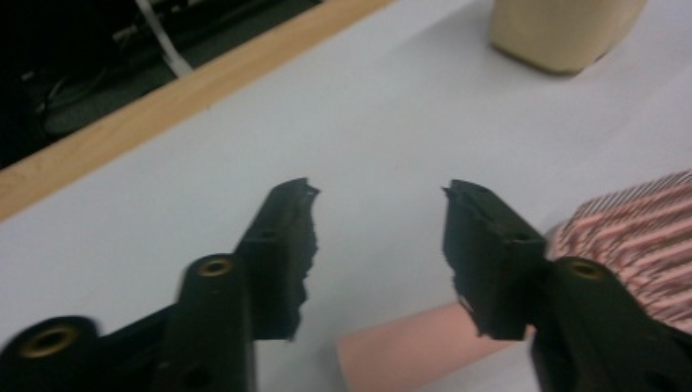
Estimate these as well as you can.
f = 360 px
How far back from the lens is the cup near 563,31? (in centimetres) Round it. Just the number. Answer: 23
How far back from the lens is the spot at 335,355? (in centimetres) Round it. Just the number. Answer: 17
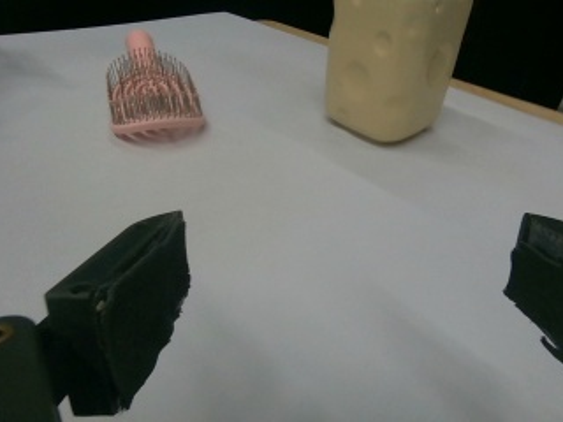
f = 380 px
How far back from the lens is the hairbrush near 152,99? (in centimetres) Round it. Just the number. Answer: 31
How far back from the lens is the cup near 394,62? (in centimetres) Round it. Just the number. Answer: 26
